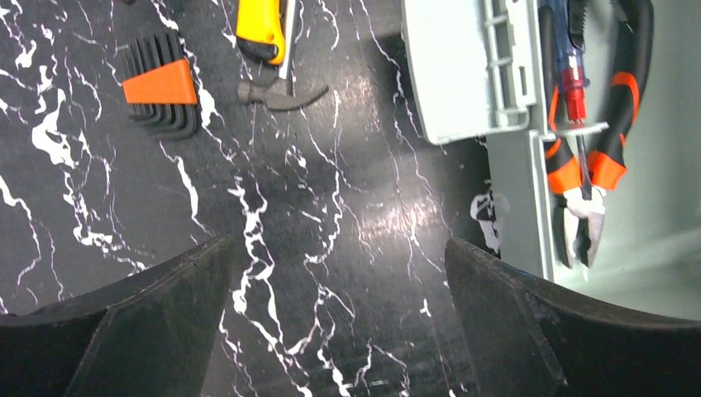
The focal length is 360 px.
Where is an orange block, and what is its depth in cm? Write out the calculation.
Position in the image: (164, 86)
Endpoints: (126, 97), (192, 80)
Size in the image = sqrt((192 - 126)^2 + (97 - 80)^2) = 68 px
Real size ≈ 5.1 cm
Distance from the camera = focal length * real size / size in the image = 360 * 5.1 / 68 = 27.0 cm
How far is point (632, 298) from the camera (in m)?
0.281
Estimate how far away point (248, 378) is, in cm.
31.8
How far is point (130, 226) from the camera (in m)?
0.290
